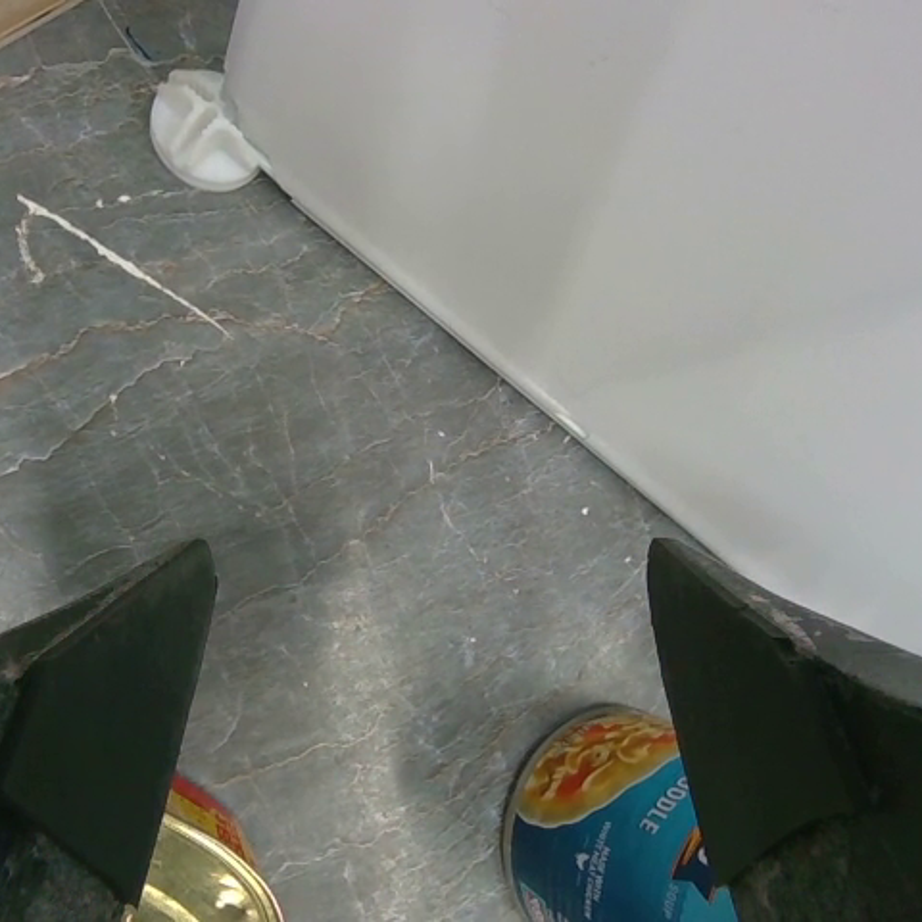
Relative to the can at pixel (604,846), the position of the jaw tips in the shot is higher.
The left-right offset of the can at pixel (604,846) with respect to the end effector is 4.8 cm to the right.
